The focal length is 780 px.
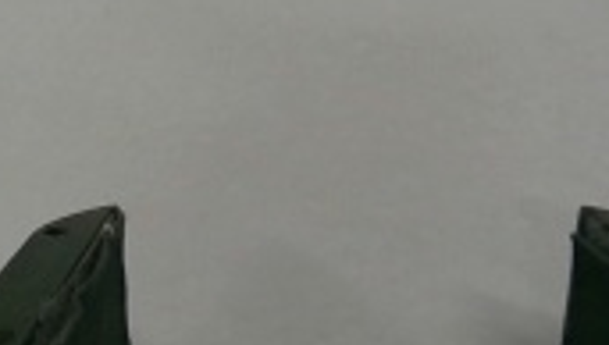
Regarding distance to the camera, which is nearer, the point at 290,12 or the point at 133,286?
the point at 133,286

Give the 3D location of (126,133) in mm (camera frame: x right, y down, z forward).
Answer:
(-32, -7, 140)

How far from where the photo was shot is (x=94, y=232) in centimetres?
8.5

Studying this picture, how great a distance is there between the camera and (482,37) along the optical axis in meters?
0.149

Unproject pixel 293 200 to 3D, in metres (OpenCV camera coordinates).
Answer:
(-0.002, 0.005, 0.131)

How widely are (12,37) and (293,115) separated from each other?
6.0 centimetres

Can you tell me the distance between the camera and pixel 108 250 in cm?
8.5

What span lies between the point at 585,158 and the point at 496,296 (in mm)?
31

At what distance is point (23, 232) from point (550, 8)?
0.348ft

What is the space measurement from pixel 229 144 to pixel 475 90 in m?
0.045

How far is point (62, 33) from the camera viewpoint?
0.502 ft

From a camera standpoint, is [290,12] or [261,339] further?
[290,12]

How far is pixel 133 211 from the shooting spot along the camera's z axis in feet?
0.429

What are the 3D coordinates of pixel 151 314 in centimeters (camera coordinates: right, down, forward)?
(-2.4, 2.3, 12.1)

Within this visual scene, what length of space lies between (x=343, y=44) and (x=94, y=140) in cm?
5.0

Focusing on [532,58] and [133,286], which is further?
[532,58]

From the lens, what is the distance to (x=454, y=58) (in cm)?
14.7

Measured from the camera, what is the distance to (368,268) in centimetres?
12.4

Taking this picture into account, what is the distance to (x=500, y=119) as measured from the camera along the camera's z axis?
0.455 feet

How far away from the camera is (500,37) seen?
0.489 ft
